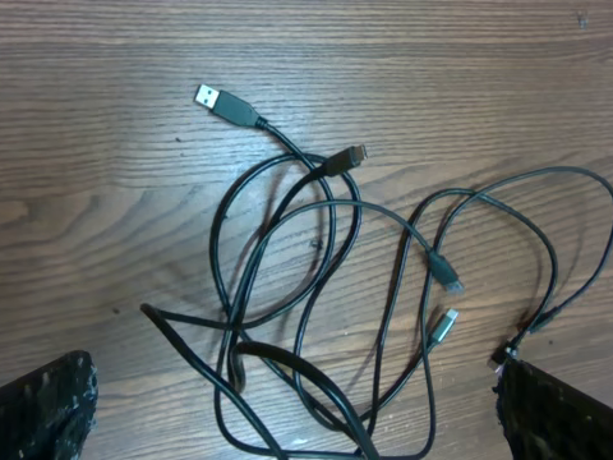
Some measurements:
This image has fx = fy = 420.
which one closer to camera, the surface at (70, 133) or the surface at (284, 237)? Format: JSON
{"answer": "surface at (70, 133)"}

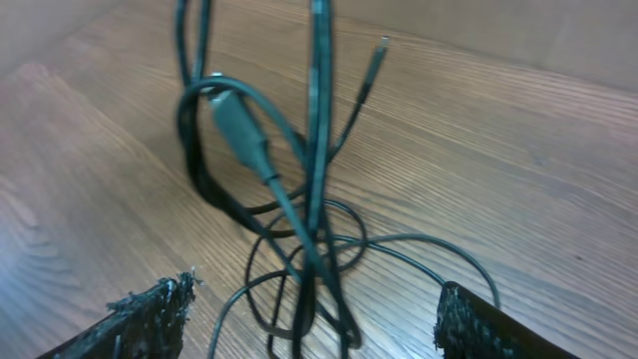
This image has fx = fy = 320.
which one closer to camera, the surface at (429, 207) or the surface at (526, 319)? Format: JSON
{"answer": "surface at (526, 319)"}

